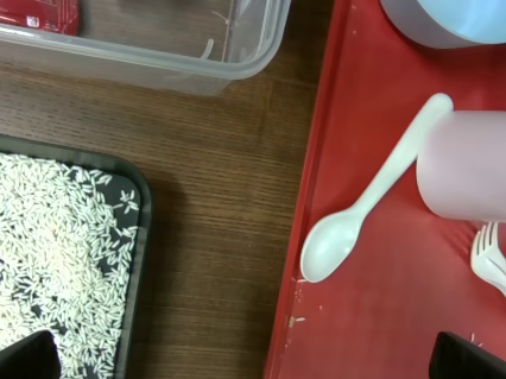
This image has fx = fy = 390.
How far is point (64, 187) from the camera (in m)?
0.232
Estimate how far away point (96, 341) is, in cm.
24.3
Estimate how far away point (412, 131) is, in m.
0.262
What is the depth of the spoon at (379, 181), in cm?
26.9
